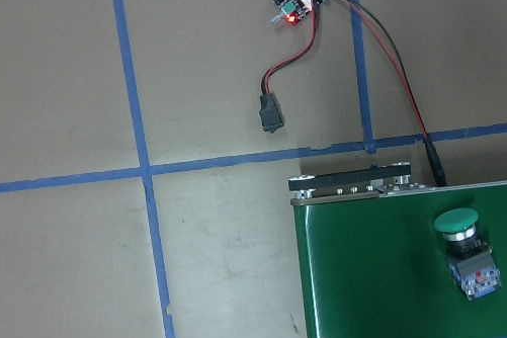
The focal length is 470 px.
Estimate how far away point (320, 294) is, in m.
0.440
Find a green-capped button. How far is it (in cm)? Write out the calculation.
Pixel: (454, 221)
Edge pixels: (434, 228), (476, 214)
Size in pixels = √((476 − 434)² + (228 − 214)²) = 44 px
Physical size ≈ 4.0 cm
Distance = focal length × physical size / size in pixels = 470 × 4.0 / 44 = 42.7 cm
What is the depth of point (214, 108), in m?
0.492
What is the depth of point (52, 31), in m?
0.478
